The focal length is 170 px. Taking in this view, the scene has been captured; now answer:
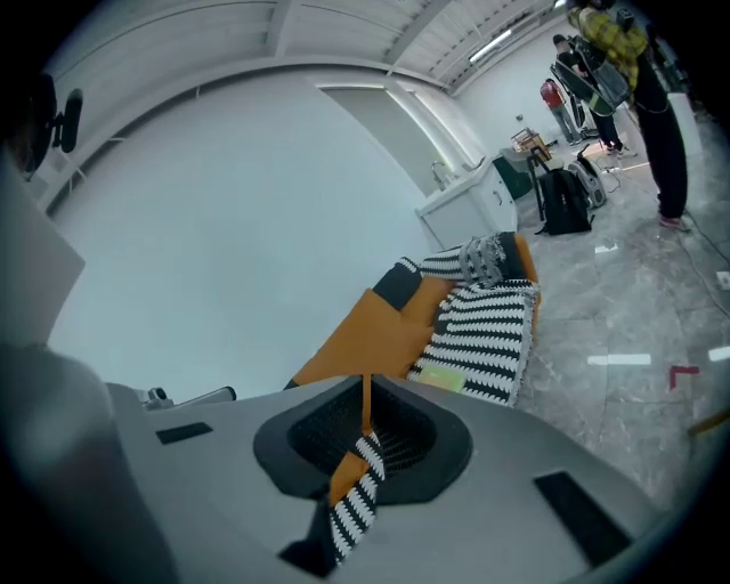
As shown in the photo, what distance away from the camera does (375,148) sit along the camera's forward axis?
1.158 m

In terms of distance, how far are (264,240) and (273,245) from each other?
0.054 metres

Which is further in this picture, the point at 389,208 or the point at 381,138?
the point at 381,138

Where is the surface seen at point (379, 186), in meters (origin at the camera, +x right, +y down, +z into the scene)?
(0.092, -0.745, 1.115)

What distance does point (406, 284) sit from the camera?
0.969m

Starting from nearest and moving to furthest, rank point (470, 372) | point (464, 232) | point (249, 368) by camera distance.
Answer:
point (470, 372), point (249, 368), point (464, 232)

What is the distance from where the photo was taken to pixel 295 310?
78.9cm

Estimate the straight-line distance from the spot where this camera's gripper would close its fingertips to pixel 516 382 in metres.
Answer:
0.570

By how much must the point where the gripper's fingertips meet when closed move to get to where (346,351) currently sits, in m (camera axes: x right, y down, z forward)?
(-0.074, 0.193, 0.571)

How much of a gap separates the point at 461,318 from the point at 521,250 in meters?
0.385

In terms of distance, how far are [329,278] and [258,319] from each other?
396mm

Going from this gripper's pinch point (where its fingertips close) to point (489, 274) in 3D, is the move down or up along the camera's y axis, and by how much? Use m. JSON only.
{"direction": "up", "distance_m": 0.130}

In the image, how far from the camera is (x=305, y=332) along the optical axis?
79.5cm

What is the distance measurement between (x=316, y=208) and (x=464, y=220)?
95.9 centimetres

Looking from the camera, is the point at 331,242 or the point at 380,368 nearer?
the point at 380,368

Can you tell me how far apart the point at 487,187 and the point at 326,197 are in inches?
43.87

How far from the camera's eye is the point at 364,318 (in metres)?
0.752

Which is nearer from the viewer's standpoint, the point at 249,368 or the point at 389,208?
the point at 249,368

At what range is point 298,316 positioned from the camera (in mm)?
790

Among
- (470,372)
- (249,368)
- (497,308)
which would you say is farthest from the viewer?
(249,368)

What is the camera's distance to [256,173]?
75.0cm

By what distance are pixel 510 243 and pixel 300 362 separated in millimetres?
1062

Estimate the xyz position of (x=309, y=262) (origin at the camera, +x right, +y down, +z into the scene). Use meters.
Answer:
(-0.287, -0.144, 0.848)

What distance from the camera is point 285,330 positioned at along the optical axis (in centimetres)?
75.4

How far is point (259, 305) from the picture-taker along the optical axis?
71.5 centimetres

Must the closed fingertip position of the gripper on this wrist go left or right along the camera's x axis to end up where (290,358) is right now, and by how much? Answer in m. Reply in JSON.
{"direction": "left", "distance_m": 0.350}

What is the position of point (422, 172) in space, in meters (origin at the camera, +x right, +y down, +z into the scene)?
(0.618, -1.302, 1.630)
